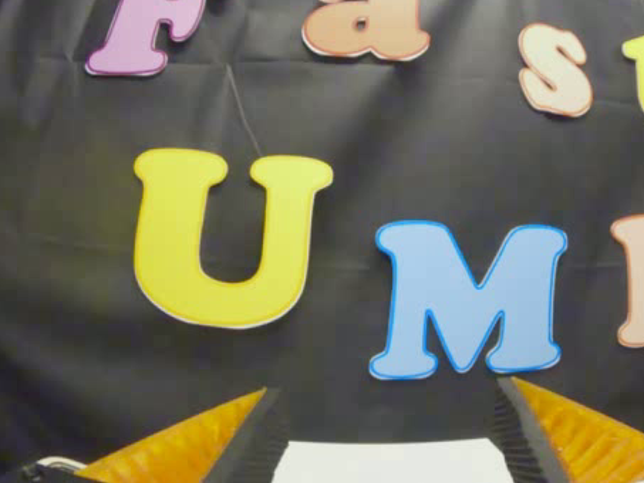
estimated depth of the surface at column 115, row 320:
0.713 meters.
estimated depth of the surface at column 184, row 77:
0.797 meters.
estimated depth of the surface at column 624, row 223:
0.776 meters.
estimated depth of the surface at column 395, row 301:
0.762 meters.
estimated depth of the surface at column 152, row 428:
0.693 meters.
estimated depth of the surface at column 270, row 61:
0.814 meters.
